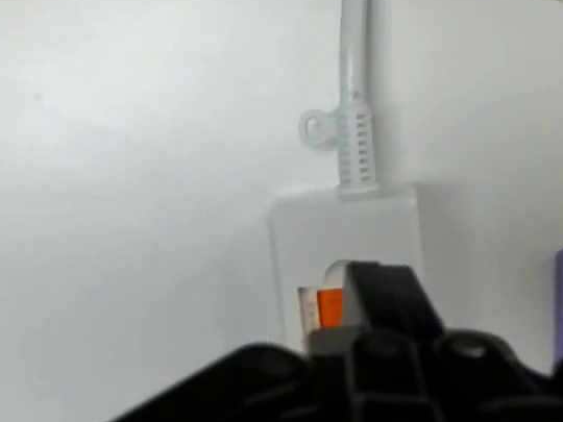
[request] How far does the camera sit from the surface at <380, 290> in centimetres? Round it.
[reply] About 15 cm
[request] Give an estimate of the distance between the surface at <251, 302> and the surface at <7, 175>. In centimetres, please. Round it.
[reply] About 11 cm
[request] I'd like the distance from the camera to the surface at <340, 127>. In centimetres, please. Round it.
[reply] About 25 cm
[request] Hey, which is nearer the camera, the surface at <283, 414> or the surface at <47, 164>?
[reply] The surface at <283, 414>
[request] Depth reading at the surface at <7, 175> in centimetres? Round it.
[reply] About 29 cm
